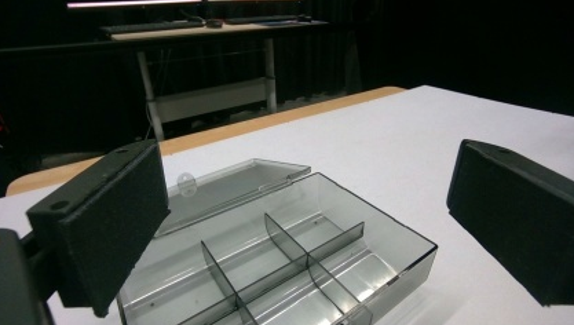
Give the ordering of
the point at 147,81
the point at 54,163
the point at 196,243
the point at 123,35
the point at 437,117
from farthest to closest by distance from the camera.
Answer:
the point at 54,163, the point at 147,81, the point at 123,35, the point at 437,117, the point at 196,243

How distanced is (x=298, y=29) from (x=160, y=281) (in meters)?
1.323

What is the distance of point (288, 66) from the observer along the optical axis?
95.33 inches

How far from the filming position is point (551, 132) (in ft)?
1.522

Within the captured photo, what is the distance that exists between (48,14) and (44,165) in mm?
814

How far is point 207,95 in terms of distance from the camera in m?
1.834

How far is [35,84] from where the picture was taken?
1523 mm

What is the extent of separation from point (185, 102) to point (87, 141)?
59.3cm

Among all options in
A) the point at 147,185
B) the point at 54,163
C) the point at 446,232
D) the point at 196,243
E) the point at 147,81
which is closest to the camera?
the point at 147,185

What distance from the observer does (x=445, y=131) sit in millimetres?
478

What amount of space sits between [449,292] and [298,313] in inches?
4.43

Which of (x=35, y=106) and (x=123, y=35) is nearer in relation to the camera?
(x=123, y=35)

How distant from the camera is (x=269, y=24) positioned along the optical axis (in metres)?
1.544

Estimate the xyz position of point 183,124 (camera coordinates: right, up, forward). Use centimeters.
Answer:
(-72.7, 26.7, 209.9)

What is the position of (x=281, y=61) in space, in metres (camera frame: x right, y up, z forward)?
(-0.045, 0.802, 2.372)

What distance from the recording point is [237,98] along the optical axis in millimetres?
1961

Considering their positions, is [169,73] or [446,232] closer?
[446,232]

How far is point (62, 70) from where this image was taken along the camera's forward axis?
152.1 cm

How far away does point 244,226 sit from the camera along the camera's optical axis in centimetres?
25.8

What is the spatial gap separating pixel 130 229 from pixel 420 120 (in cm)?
53.1

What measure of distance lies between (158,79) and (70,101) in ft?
1.605

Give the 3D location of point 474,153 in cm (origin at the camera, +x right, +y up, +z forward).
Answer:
(5.2, 0.2, 8.2)
